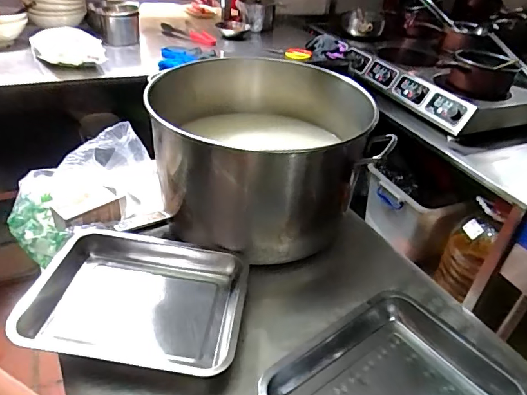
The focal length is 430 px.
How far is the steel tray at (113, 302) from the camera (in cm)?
63.5
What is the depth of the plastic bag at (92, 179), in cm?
75.8
